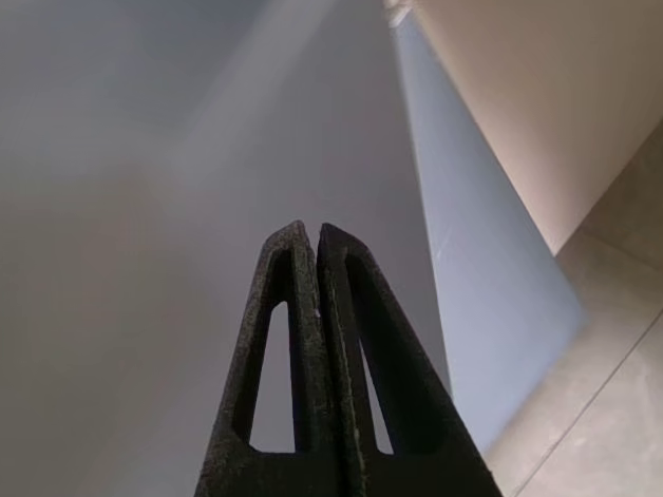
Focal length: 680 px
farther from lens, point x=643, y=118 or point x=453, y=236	point x=643, y=118
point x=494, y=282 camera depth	3 feet
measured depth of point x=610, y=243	4 feet
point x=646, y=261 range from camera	4 feet
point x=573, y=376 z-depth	4 feet
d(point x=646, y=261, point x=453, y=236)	2 feet
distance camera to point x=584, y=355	4 feet
